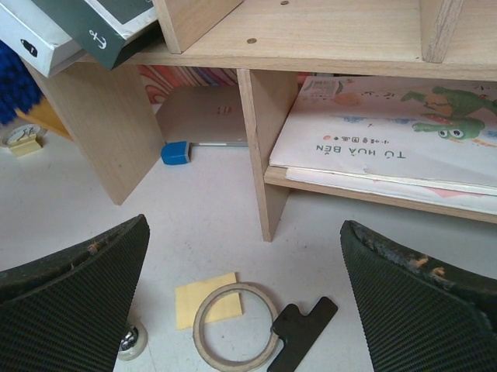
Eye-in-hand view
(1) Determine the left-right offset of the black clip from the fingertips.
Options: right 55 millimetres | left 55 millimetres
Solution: right 55 millimetres
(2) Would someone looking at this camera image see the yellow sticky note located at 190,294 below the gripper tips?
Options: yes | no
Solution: yes
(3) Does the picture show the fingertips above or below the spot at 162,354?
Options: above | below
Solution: above
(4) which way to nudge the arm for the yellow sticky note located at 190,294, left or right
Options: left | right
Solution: left
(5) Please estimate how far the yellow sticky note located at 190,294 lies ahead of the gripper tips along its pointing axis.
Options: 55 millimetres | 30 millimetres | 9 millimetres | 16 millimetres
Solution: 55 millimetres
